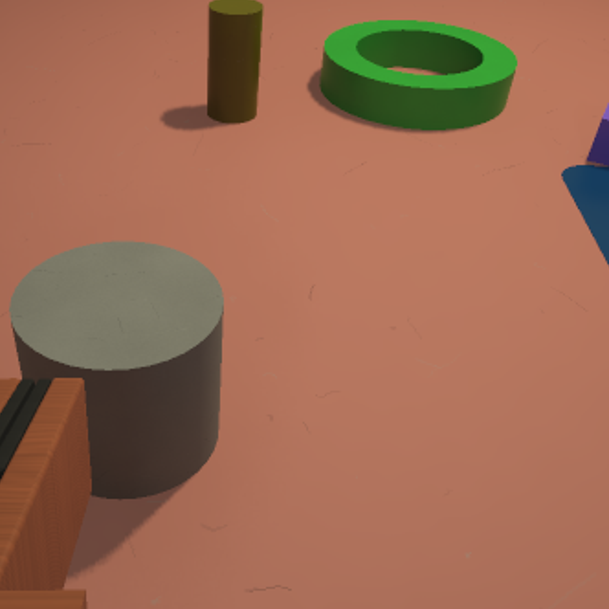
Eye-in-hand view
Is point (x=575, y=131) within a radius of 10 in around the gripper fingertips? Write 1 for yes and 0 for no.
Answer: 0
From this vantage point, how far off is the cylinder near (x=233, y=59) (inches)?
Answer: 16.4 in.
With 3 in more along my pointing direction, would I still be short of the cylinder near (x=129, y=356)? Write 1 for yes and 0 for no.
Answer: 0
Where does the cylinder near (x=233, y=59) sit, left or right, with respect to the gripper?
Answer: Right.
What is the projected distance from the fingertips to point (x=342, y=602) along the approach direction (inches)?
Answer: 1.9 in.
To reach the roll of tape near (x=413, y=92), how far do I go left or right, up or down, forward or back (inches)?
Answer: Right by 5.7 in, then up by 2.2 in, then forward by 12.8 in.
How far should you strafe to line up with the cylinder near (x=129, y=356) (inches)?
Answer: Right by 0.4 in.
